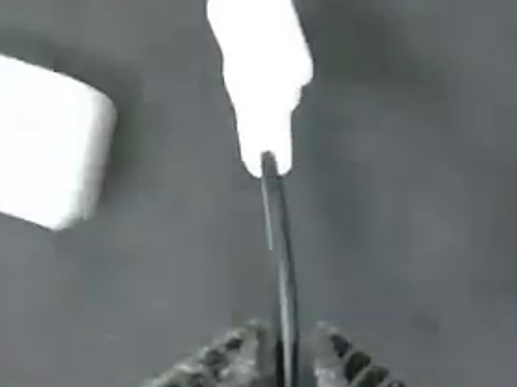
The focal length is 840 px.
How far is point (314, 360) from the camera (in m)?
0.125
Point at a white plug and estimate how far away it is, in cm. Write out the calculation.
Pixel: (252, 13)
Edge pixels: (226, 85), (312, 64)
Size in the image = √((312 - 226)² + (85 - 64)²) = 89 px
Actual size ≈ 1.7 cm
Distance = focal length · actual size / size in the image = 840 · 1.7 / 89 = 16.0 cm
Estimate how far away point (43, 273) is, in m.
0.200
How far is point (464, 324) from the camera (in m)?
0.202
